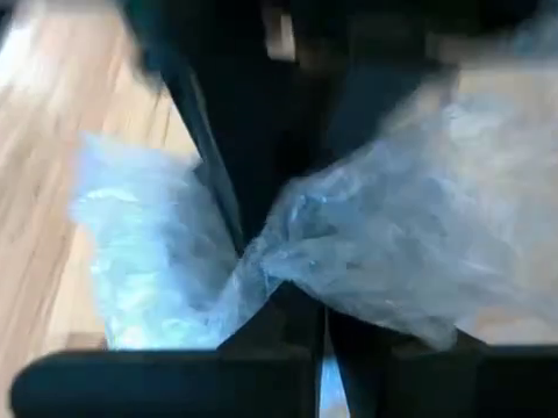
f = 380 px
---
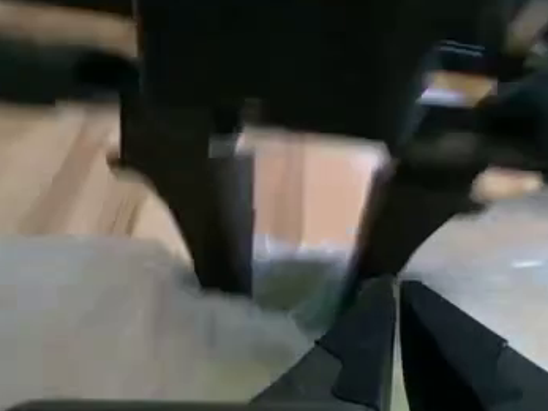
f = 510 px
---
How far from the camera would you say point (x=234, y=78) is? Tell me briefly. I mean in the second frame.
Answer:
The camera is 9.3 cm from point (x=234, y=78).
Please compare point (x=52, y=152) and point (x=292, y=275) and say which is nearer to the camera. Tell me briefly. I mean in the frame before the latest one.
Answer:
Point (x=292, y=275), it seems.
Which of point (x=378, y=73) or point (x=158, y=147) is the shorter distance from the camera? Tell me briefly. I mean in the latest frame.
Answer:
The nearer one is point (x=378, y=73).
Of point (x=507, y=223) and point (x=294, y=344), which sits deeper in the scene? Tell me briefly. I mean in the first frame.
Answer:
Looks like point (x=507, y=223).
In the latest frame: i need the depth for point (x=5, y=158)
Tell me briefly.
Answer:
It's about 35.7 cm away.
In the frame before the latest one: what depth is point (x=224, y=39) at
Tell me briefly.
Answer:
Point (x=224, y=39) sits about 7.3 cm away.
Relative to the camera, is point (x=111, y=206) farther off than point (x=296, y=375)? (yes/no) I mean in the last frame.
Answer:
yes
